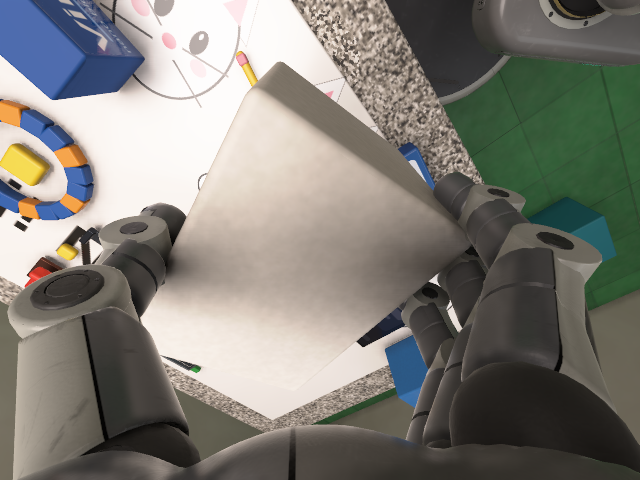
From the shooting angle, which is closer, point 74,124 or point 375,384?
point 74,124

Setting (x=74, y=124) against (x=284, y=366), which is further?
(x=74, y=124)

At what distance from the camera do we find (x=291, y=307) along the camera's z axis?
14.6 cm

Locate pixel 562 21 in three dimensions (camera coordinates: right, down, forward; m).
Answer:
(0.327, -0.294, 0.377)

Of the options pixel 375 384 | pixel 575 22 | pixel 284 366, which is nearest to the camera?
pixel 284 366

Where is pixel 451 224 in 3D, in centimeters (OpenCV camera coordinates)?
(5.8, -0.7, 12.3)

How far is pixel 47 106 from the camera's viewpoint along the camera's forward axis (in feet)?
1.565

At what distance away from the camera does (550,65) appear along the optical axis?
110.1 cm

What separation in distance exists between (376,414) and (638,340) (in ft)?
5.779

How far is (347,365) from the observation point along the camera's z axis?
2.869ft

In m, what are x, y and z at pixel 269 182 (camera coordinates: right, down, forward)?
(-0.019, -0.021, 0.104)

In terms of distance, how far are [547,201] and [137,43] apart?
173.8cm

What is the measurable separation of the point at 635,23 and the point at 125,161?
2.703 feet

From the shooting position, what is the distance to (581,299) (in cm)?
6.9

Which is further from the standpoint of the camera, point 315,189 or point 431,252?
point 431,252

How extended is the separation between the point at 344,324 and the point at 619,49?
0.572 m

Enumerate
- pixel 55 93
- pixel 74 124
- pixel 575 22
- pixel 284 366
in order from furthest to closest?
1. pixel 74 124
2. pixel 575 22
3. pixel 55 93
4. pixel 284 366

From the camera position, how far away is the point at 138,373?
6.9 cm

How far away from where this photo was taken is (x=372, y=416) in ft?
7.643

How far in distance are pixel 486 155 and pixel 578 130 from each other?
1.280 feet

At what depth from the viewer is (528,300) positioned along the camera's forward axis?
0.198 feet

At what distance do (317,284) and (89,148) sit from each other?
598 millimetres

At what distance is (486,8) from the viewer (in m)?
0.388
